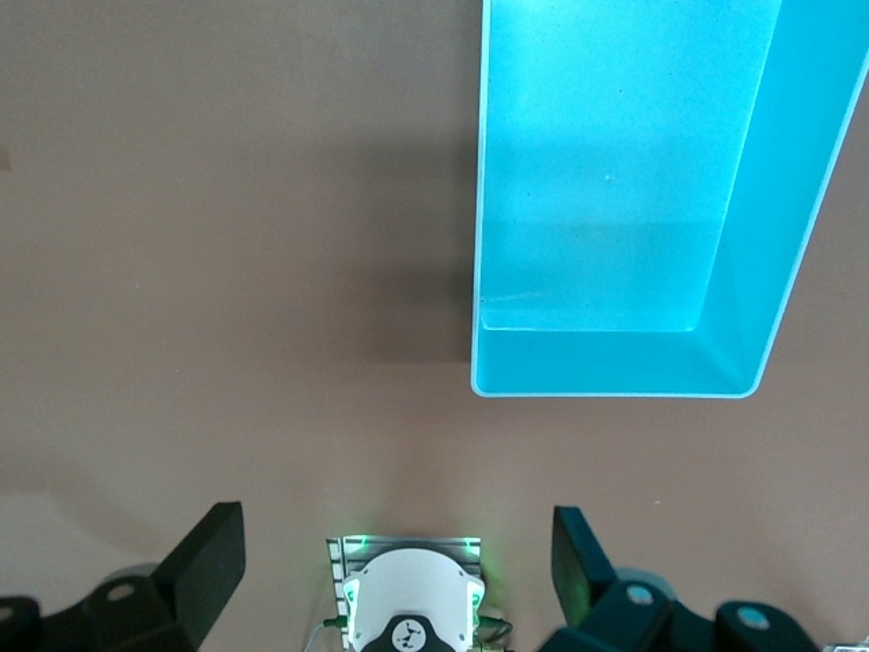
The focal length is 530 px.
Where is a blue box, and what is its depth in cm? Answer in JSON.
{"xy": [661, 136], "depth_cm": 44.2}
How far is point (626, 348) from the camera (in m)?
0.507
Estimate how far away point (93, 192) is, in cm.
46.5
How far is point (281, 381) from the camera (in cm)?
56.0
